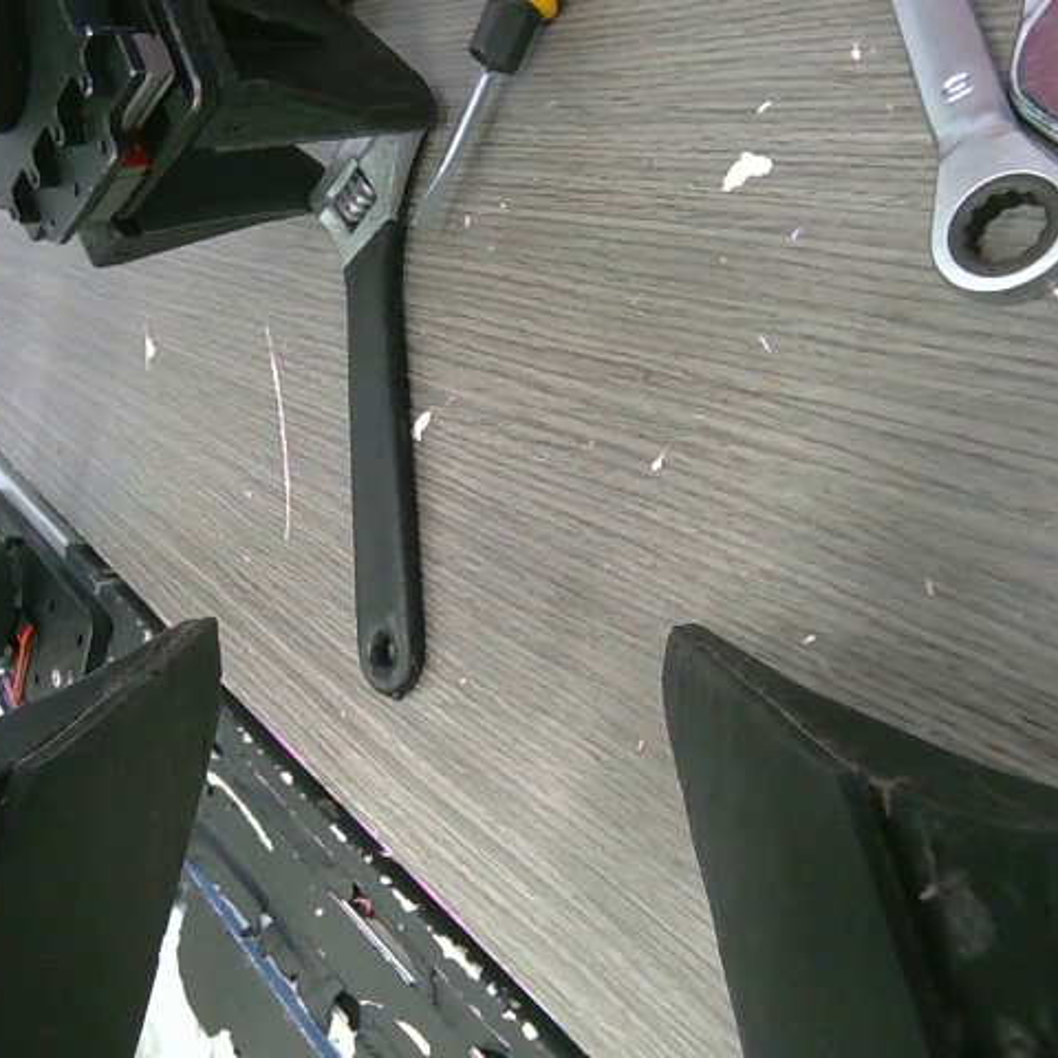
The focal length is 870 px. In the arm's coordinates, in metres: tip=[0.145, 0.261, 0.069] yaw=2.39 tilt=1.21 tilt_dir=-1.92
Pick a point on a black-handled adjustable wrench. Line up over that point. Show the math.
Black-handled adjustable wrench: pixel (358, 199)
Spot straight below the gripper: (638, 649)
Gap right in the image ~ -0.084 m
Gap up in the image ~ 0.137 m
Image right, in the arm's axes = (cos(yaw), sin(yaw)) = (cos(2.39), sin(2.39)) = (-0.731, 0.683)
Image up, in the arm's axes = (-sin(yaw), cos(yaw)) = (-0.683, -0.731)
Move = gap right * image right + gap up * image up = -0.084 * (-0.731, 0.683) + 0.137 * (-0.683, -0.731) = (-0.032, -0.158) m
Target = tip + move = (0.145, 0.261) + (-0.032, -0.158) = (0.113, 0.103) m
Distance to move = sqrt((-0.032)**2 + (-0.158)**2) = 0.161 m
Lined up before the move (within 0.02 m)? 0.161 >= 0.02, so no
